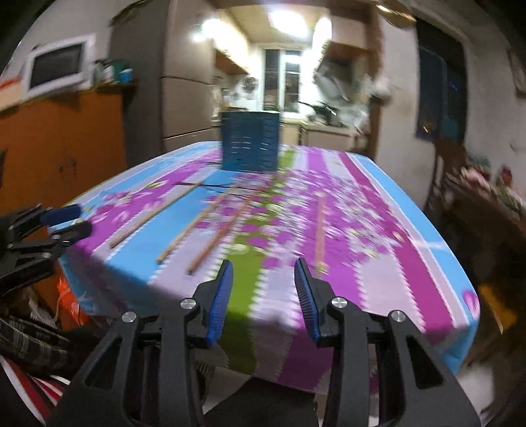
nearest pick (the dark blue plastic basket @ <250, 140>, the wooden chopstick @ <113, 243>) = The wooden chopstick
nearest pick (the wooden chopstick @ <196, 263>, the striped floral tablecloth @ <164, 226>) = The wooden chopstick
